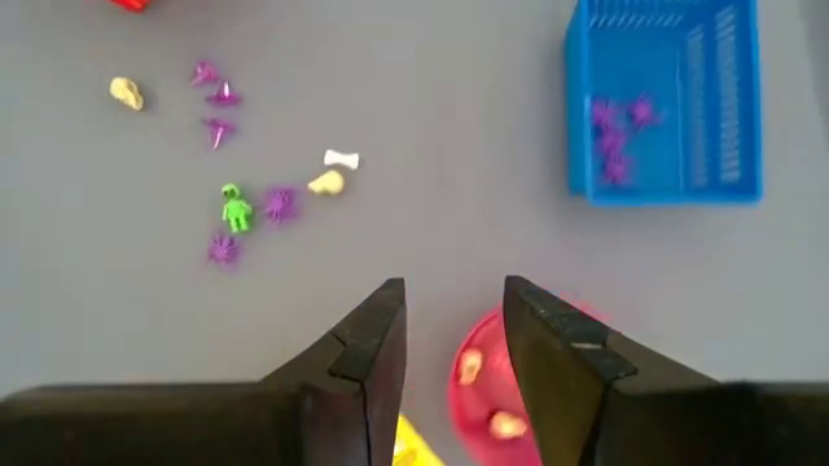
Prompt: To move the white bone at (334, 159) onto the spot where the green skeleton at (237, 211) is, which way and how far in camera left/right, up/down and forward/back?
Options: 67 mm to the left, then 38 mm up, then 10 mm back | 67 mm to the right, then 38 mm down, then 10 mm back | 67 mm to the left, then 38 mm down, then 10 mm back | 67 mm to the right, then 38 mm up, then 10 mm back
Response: 67 mm to the left, then 38 mm down, then 10 mm back

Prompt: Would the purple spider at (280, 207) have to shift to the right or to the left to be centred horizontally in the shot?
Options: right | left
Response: right

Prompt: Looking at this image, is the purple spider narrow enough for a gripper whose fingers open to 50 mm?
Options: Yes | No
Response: Yes

